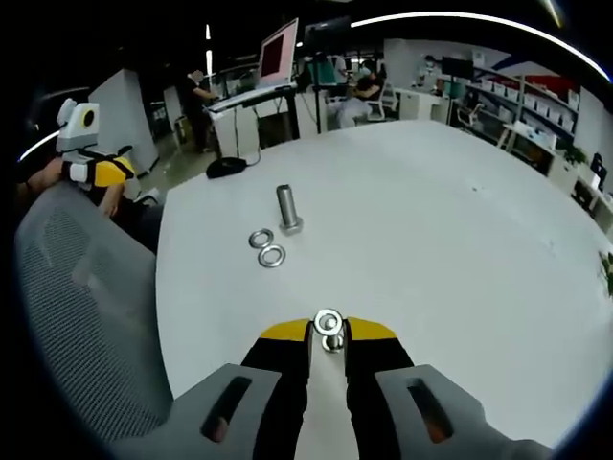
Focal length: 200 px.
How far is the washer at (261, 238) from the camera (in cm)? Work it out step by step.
Actual size ≈ 3.6 cm
Edges: (249, 244), (272, 234)
Apparent size = sqrt((272 - 249)^2 + (244 - 234)^2) = 25 px
Depth = focal length * actual size / apparent size = 200 * 3.6 / 25 = 28.8 cm
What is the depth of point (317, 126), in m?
1.92
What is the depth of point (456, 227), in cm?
26.5
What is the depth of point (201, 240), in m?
0.28
